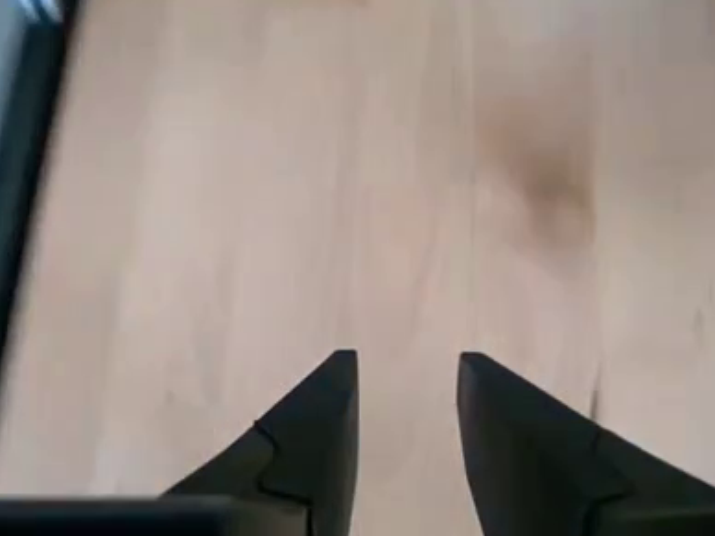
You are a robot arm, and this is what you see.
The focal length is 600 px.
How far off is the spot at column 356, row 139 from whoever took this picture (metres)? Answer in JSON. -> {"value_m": 0.252}
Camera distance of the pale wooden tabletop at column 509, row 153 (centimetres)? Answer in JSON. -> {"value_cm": 24.0}
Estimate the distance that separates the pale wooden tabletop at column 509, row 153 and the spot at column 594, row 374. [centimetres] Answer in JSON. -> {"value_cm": 9.1}
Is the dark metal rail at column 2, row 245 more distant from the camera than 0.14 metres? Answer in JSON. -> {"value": true}
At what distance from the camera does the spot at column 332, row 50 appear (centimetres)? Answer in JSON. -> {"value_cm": 26.5}
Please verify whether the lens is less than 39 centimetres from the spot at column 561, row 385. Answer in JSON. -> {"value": true}
